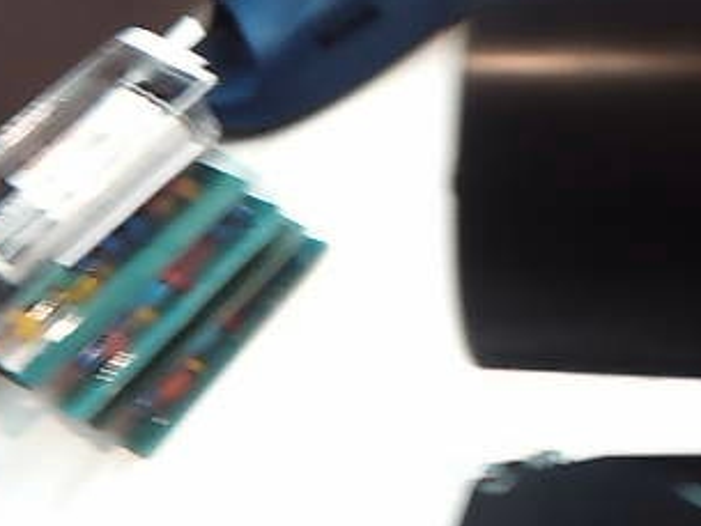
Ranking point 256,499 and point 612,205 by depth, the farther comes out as point 256,499.
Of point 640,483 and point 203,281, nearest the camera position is point 640,483.
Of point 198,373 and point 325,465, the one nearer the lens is point 325,465.
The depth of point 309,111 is 58.7 centimeters.
